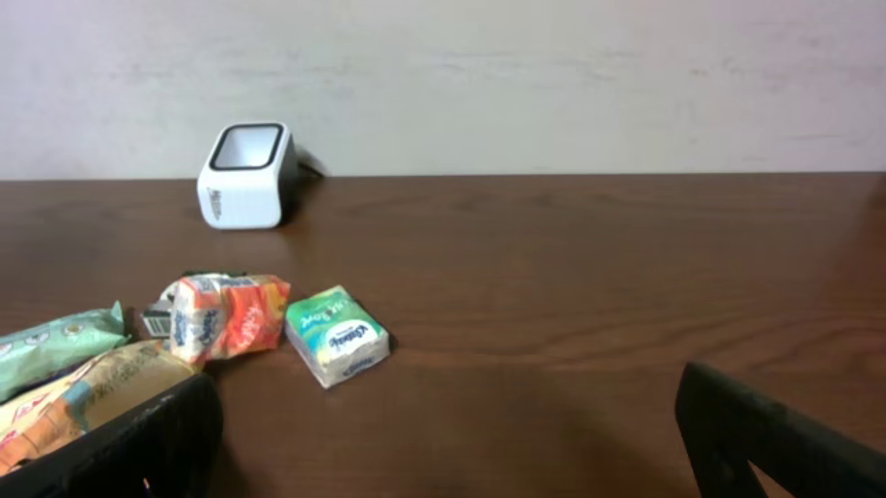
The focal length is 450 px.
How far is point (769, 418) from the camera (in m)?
0.071
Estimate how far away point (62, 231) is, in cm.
52.4
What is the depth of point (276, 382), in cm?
31.7
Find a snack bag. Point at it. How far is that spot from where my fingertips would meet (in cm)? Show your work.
Where the fingertips would meet: at (438, 411), depth ≈ 9.5 cm
Snack bag: at (229, 309), depth ≈ 30.8 cm
Ahead = object depth - fingertip depth = 30.8 - 9.5 = 21.3 cm
Right of the fingertips ≈ -14.4 cm
Down from the fingertips ≈ 0.8 cm
Straight-line distance = √(ahead² + right² + down²) = √(21.3² + (-14.4)² + 0.8²) = 25.7 cm
